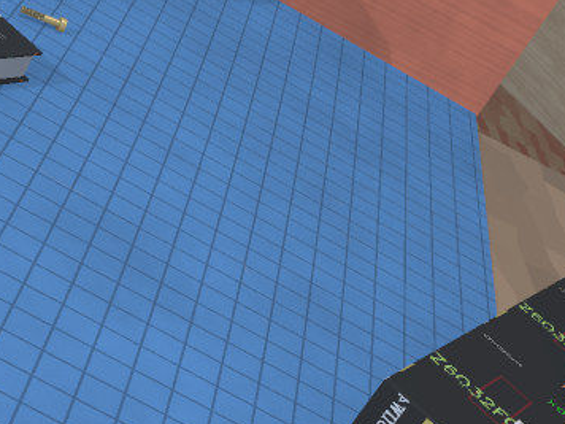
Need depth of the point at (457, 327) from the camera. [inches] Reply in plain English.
The depth is 21.4 inches.
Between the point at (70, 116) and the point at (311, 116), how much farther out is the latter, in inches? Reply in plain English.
4.8 inches.
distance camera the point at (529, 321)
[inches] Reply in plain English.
The camera is 18.7 inches from the point at (529, 321).
